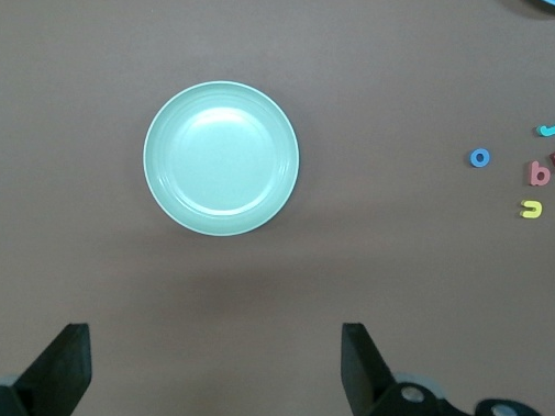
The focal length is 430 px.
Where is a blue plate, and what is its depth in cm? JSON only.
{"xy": [220, 150], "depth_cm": 55.9}
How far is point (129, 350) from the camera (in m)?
0.598
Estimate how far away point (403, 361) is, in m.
0.595
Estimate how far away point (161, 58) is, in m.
0.554
